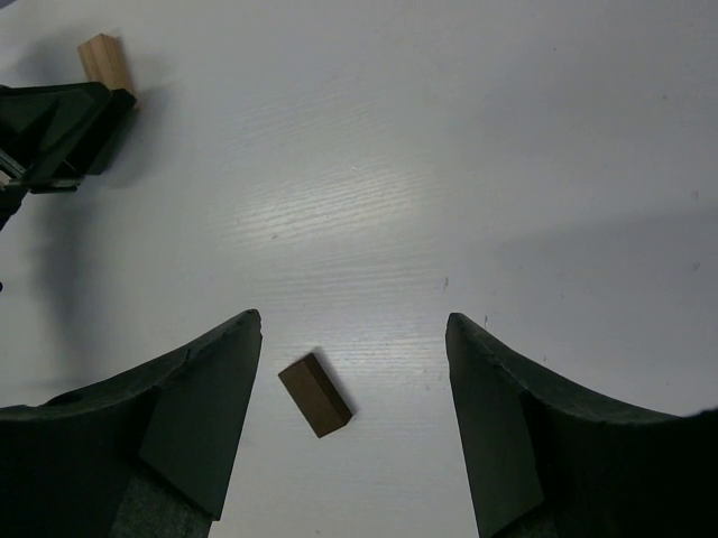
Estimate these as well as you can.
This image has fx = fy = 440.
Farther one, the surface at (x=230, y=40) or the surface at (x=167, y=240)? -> surface at (x=167, y=240)
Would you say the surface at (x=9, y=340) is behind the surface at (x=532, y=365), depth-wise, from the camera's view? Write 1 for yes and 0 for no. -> 1
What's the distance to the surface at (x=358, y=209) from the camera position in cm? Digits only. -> 31.0
